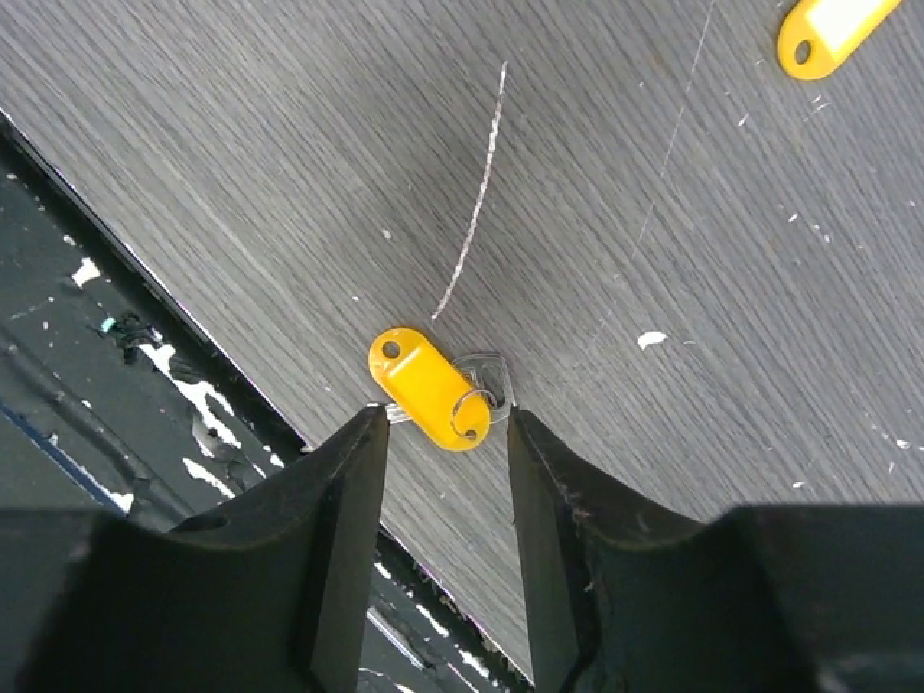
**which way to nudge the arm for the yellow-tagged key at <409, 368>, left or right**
left

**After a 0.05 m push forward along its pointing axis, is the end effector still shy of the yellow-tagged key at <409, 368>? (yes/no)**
no

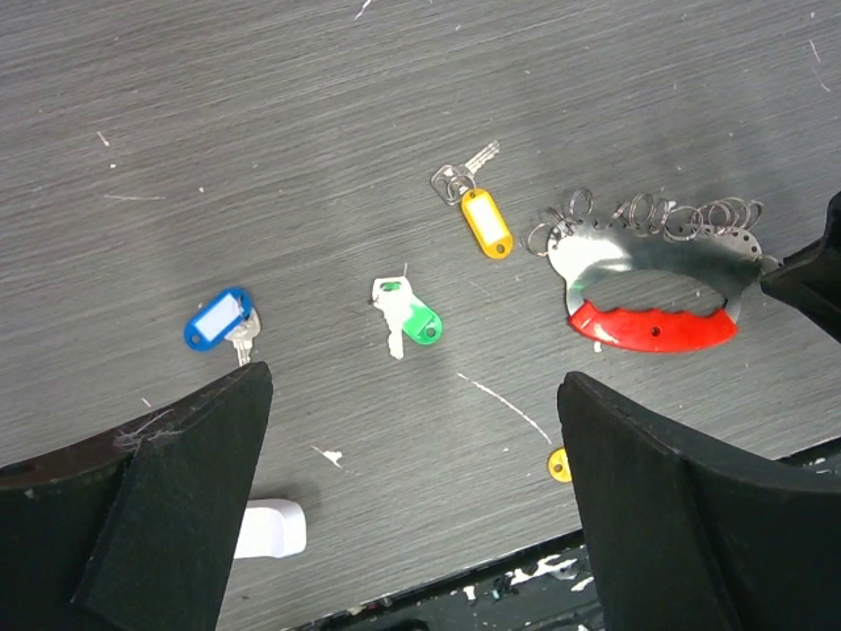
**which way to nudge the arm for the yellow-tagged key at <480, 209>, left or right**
right

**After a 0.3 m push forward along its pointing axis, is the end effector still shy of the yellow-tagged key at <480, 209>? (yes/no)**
no

